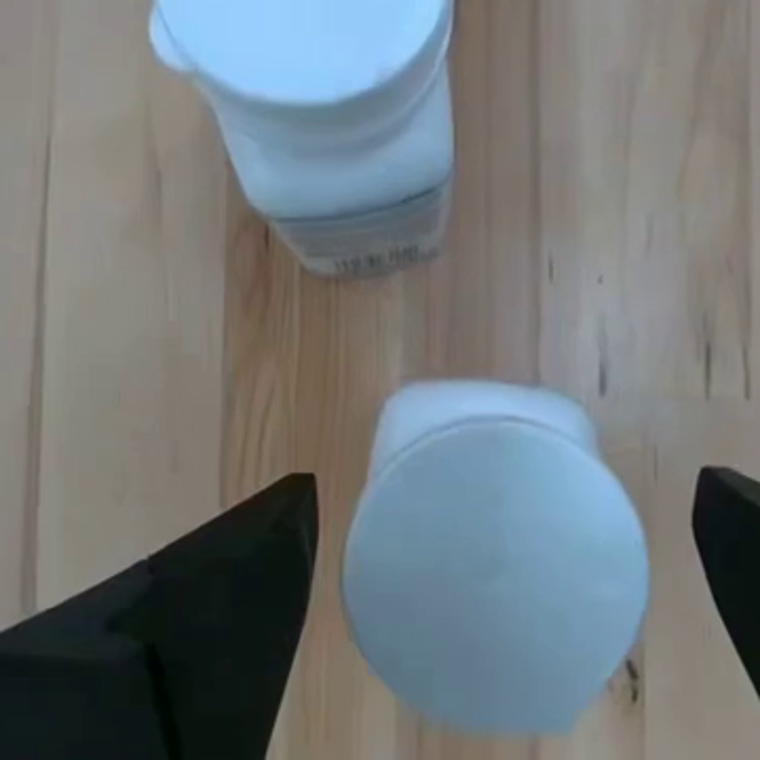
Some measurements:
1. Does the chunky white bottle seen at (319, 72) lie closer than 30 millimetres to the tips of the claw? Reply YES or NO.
NO
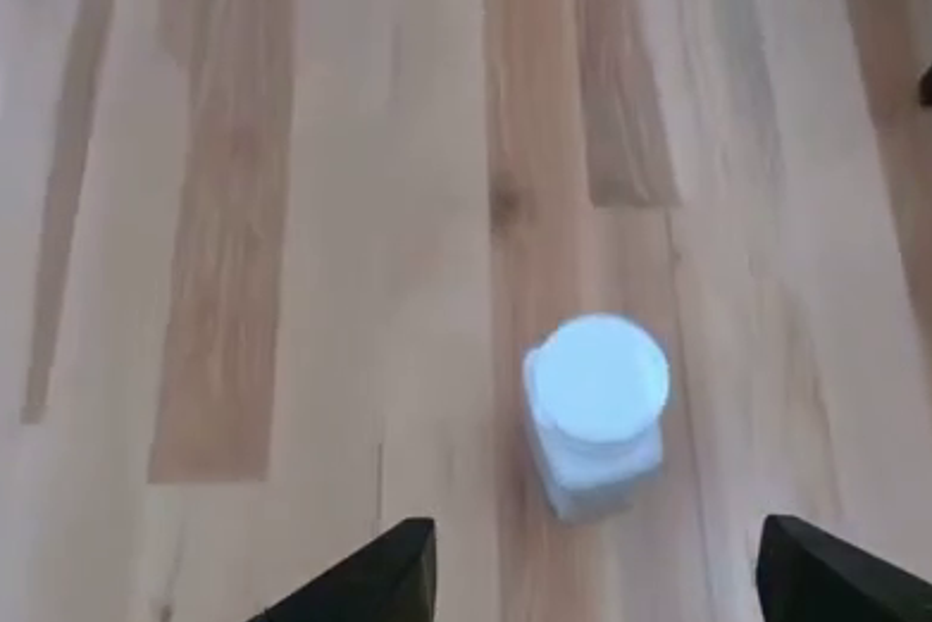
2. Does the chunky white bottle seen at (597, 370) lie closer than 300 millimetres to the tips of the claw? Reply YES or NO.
YES
